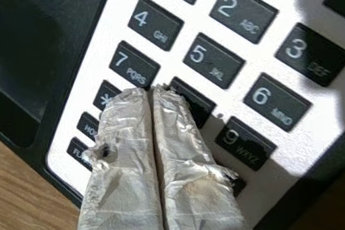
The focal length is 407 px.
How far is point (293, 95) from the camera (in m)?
0.102
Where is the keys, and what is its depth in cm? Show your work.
Position in the image: (214, 61)
Opposite edges: (190, 46), (235, 75)
Size in pixels = √((235 − 190)² + (75 − 46)²) = 54 px
Real size ≈ 1.5 cm
Depth = focal length × real size ÷ size in pixels = 407 × 1.5 ÷ 54 = 11.3 cm
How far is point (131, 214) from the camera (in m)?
0.080
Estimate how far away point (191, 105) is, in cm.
11.9
